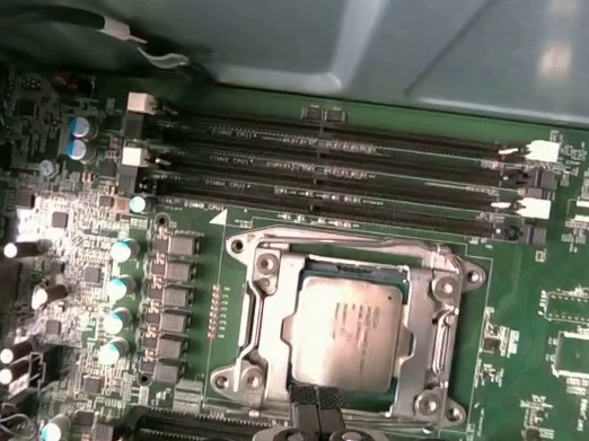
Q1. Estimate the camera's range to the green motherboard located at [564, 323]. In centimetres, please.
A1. 17.9

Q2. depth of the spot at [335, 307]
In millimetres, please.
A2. 172

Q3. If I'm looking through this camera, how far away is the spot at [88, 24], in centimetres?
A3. 12.8

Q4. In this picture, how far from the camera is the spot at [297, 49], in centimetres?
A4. 14.3

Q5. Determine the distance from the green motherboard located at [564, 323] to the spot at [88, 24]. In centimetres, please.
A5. 20.2

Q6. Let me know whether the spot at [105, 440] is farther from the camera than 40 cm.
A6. no

